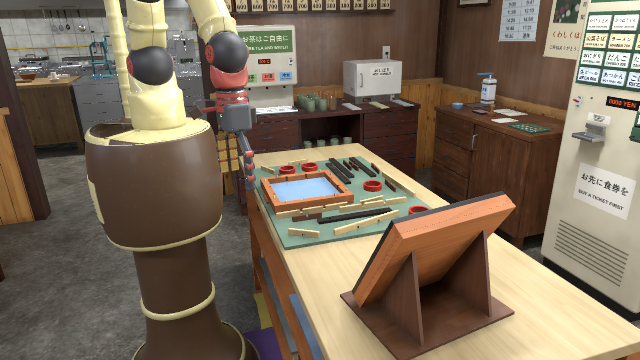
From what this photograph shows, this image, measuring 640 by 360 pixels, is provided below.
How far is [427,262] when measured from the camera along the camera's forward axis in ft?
2.83

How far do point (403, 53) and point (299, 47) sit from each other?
3.184 feet

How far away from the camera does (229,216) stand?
328.7 cm

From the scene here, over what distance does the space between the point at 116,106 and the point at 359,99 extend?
327.8 centimetres

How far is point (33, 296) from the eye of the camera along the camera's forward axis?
2.36 m

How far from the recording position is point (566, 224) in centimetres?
232.0

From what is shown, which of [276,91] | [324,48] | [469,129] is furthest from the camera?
[324,48]

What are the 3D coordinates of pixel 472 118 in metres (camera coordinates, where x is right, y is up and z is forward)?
(1.036, 0.418, 2.840)

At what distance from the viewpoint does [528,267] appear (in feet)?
3.48

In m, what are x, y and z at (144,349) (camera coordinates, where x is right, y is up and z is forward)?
(-0.644, -0.622, 1.536)

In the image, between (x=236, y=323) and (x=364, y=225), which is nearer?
(x=364, y=225)

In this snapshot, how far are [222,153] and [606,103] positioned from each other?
1925 millimetres

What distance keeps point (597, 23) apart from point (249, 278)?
2241 mm

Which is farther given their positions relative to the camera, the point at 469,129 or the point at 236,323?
the point at 469,129

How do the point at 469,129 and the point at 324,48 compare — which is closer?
the point at 469,129

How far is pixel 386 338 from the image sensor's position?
0.83 metres

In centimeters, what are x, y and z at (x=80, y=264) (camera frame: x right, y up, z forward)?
(-153.0, -54.0, 267.2)

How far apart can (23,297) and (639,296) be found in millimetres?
3207

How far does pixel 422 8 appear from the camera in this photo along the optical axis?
145.13 inches

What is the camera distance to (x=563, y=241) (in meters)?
2.35

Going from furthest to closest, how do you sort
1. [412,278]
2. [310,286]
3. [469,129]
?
[469,129] > [310,286] > [412,278]

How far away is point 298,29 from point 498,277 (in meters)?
2.88

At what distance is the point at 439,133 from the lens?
10.728 feet
